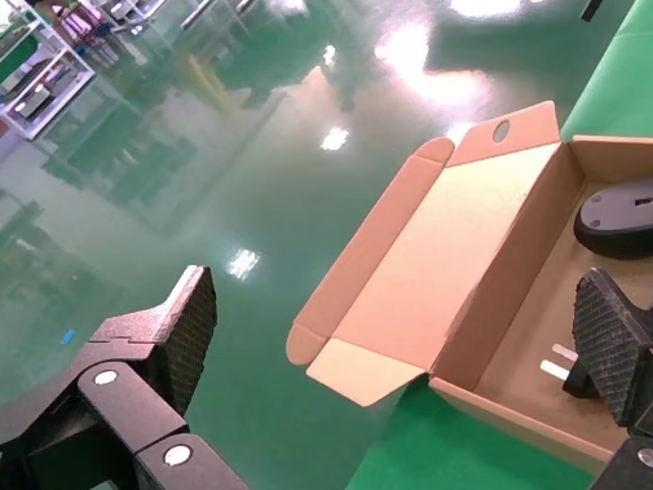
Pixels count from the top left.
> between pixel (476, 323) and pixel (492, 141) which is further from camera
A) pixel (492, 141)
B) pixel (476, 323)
A) pixel (492, 141)
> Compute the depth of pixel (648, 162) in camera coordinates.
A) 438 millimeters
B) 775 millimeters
A) 438 millimeters
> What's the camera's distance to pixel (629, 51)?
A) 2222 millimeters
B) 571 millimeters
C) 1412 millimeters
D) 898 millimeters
B) 571 millimeters
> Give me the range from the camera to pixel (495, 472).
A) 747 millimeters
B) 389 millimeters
B) 389 millimeters
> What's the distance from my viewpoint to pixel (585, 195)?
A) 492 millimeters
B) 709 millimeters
A) 492 millimeters
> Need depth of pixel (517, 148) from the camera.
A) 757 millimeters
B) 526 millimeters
B) 526 millimeters
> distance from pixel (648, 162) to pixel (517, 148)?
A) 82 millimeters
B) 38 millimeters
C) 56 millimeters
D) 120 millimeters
D) 120 millimeters
